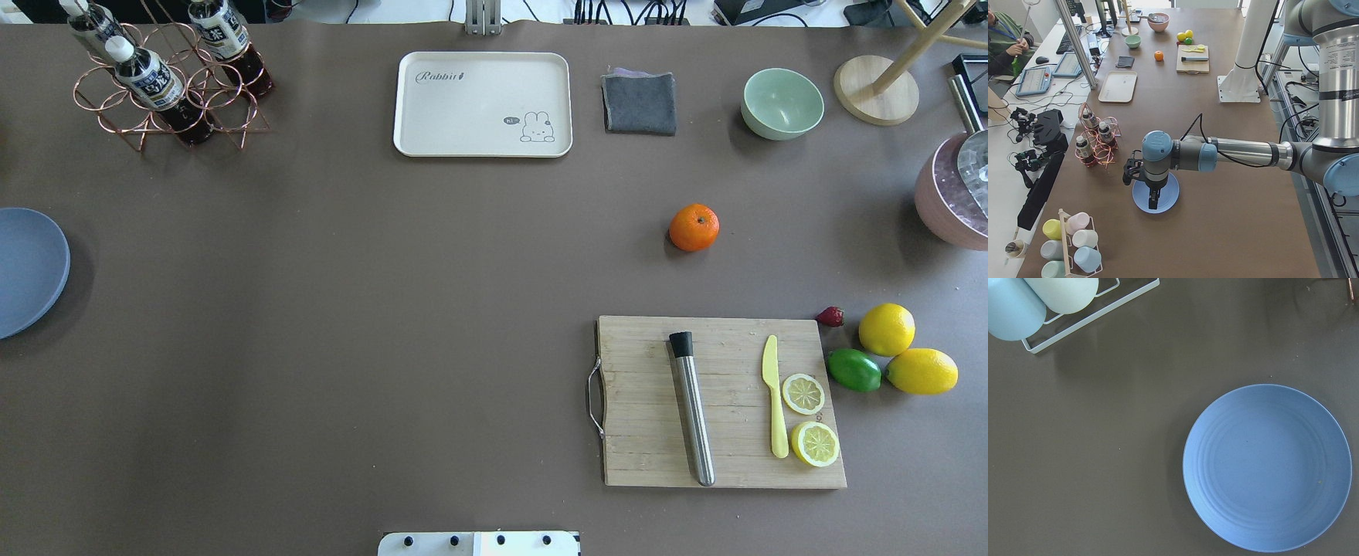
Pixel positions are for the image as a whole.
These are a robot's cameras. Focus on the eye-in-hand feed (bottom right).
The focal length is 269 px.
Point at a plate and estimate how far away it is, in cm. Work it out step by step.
Position in the image: (1267, 469)
Edges: (1183, 468), (1351, 468)
Apparent span = 1351 - 1183 = 168 px
Physical span ≈ 22.8 cm
Distance from the camera = focal length × physical span / apparent span = 269 × 22.8 / 168 = 36.5 cm
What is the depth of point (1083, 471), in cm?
40.7
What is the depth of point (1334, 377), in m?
0.395
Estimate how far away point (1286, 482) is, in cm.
38.2
